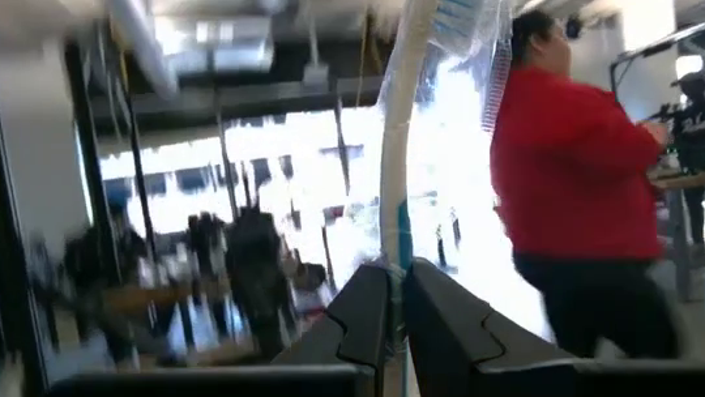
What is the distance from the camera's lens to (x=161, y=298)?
62.95 inches

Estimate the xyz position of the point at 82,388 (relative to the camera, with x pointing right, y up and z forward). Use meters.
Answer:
(-0.021, -0.015, 0.033)

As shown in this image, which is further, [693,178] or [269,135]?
[269,135]

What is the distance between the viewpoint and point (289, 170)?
400.7cm

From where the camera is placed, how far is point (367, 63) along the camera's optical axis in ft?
13.821

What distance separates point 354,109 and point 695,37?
120.95 inches

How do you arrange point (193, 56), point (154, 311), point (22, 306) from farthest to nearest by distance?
1. point (193, 56)
2. point (154, 311)
3. point (22, 306)

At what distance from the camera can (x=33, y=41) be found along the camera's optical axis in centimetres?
315.4

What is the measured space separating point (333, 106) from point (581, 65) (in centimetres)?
260.2

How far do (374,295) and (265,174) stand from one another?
397.0cm

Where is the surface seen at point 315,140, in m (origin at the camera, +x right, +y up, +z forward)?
(-0.351, 0.554, 4.072)

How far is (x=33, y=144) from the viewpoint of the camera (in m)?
3.095

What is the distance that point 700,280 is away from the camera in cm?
277.6

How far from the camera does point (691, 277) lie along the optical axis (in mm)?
2735

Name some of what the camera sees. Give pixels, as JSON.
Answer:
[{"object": "wrapped toothbrush", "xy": [394, 146]}]

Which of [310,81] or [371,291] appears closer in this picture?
[371,291]

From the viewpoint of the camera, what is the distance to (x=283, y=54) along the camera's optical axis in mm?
4052

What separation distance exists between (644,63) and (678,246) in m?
1.782
